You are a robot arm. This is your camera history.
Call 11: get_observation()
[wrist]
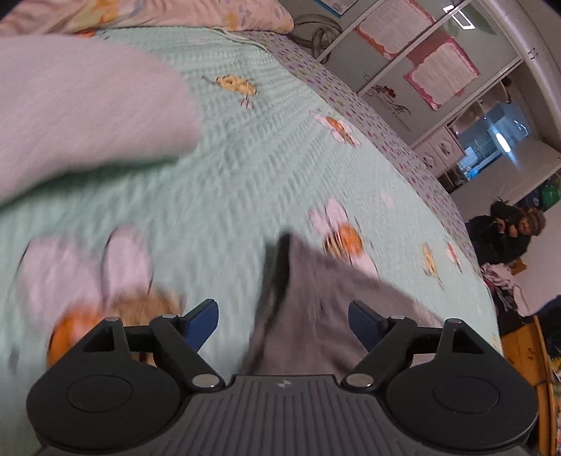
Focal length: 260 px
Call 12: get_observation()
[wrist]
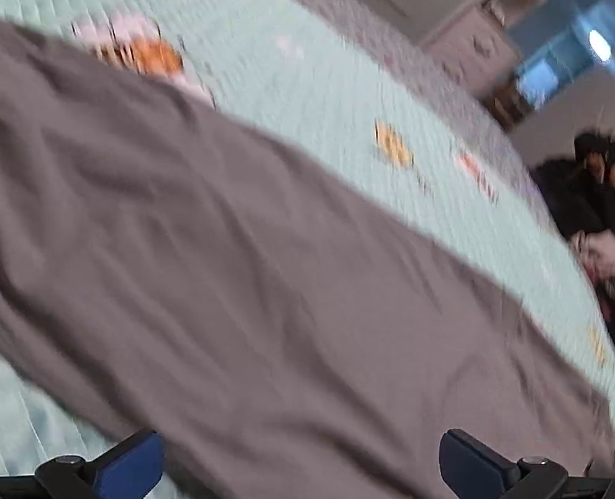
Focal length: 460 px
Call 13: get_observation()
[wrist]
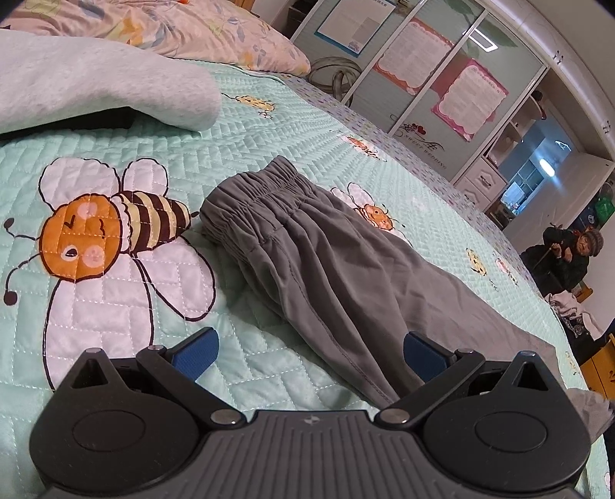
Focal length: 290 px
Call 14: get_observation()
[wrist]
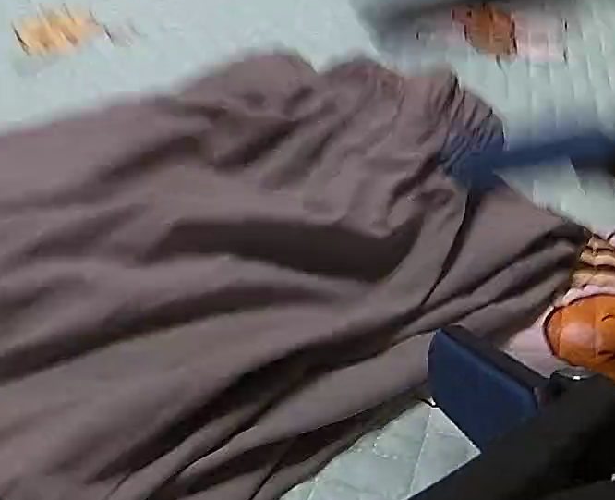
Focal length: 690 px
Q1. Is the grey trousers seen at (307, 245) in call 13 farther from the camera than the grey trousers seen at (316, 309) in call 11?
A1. no

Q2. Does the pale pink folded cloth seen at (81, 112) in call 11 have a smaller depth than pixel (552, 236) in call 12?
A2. yes

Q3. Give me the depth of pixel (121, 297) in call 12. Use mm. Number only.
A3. 175

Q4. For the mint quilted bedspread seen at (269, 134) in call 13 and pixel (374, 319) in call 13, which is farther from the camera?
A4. mint quilted bedspread seen at (269, 134) in call 13

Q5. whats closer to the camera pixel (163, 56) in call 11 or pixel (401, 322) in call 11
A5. pixel (401, 322) in call 11

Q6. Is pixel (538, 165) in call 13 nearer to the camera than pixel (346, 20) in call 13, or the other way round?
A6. pixel (346, 20) in call 13

